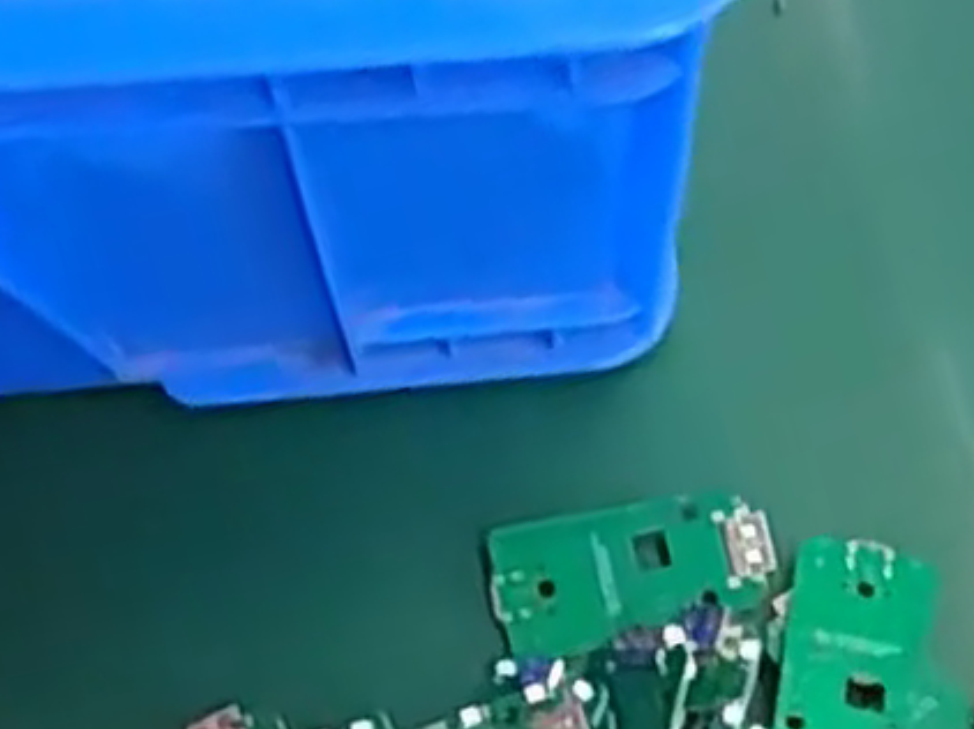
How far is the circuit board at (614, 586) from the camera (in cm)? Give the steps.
Edges: (488, 597), (776, 547)
Physical size ≈ 6.7 cm
Apparent size = √((776 - 488)² + (597 - 547)²) = 292 px
Focal length ≈ 1620 px
Distance = focal length × physical size / apparent size = 1620 × 6.7 / 292 = 37.2 cm
